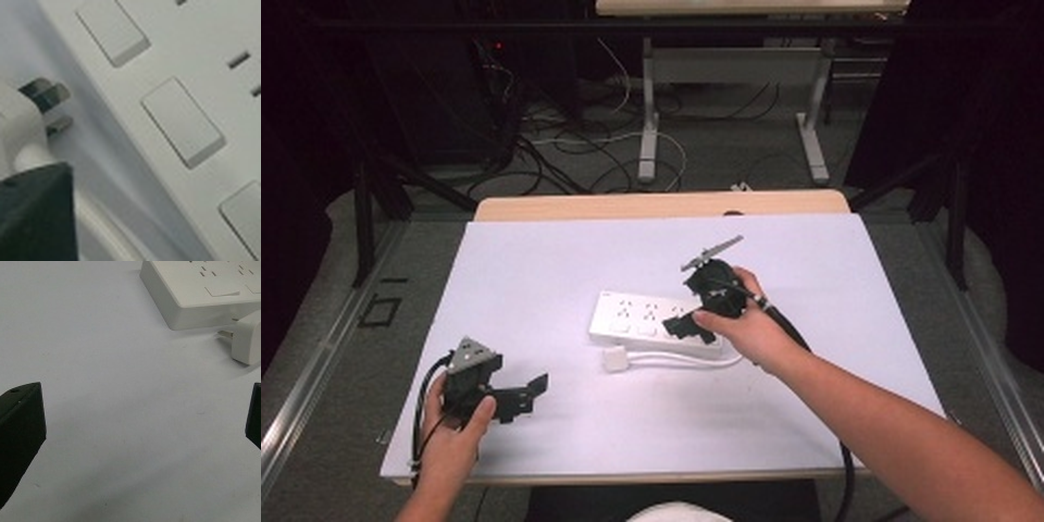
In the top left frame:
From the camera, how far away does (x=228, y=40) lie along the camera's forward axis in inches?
7.24

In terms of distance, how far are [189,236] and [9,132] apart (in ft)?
0.215

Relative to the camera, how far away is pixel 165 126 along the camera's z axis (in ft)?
0.583

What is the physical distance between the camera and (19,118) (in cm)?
18.6

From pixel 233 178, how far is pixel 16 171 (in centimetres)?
7.0

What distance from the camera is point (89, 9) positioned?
205 millimetres

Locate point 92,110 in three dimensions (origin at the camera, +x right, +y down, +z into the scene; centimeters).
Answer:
(-1.3, -0.7, 21.7)

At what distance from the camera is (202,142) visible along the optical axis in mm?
171

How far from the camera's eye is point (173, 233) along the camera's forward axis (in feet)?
0.621

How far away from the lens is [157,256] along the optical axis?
18.8 cm

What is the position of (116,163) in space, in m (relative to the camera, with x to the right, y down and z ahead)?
(-0.004, 0.012, 0.205)

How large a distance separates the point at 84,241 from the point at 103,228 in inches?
1.12

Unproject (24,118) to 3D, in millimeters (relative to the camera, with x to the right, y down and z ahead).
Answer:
(-32, -3, 186)

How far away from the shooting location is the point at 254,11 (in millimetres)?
185

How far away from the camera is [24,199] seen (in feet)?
0.283
